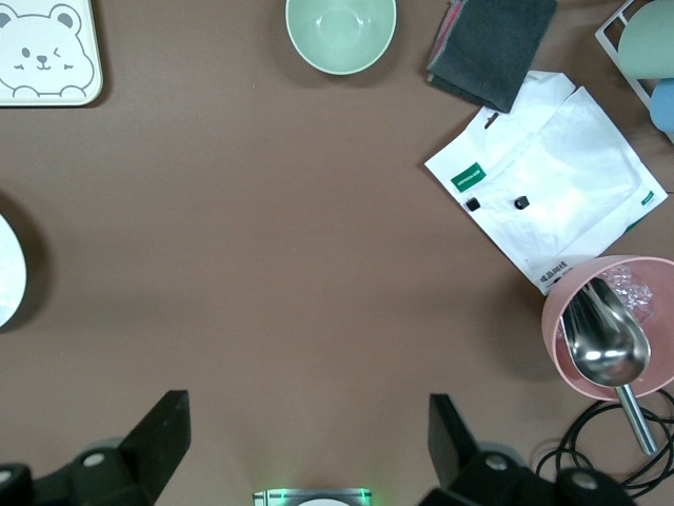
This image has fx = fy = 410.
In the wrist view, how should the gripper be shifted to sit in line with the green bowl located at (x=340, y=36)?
right 0.6 inches, then up 11.0 inches
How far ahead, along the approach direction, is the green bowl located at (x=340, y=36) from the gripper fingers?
13.8 inches
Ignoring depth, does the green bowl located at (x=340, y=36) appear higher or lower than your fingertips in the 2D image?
higher
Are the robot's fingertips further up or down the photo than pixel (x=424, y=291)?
down
